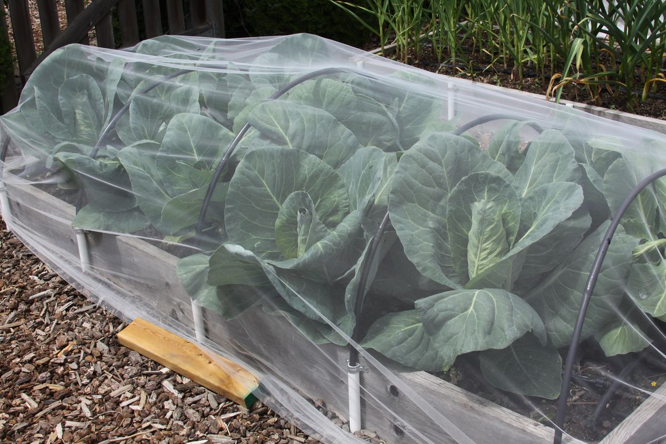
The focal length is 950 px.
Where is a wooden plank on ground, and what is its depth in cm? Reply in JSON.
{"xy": [190, 361], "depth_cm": 238.5}
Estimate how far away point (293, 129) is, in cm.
216.9
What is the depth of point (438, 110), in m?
2.307
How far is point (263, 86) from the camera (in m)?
2.404
